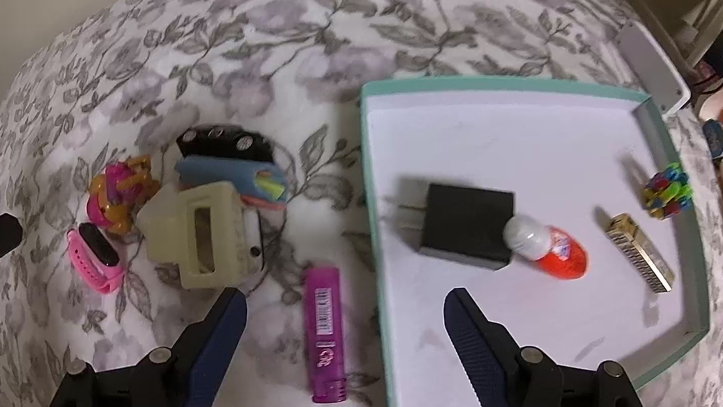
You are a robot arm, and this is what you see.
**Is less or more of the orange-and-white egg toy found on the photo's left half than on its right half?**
less

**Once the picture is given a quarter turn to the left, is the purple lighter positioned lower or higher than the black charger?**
lower

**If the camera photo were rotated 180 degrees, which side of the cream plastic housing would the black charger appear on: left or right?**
left

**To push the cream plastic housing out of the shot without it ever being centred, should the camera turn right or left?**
right

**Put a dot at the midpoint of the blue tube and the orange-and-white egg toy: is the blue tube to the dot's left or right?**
left

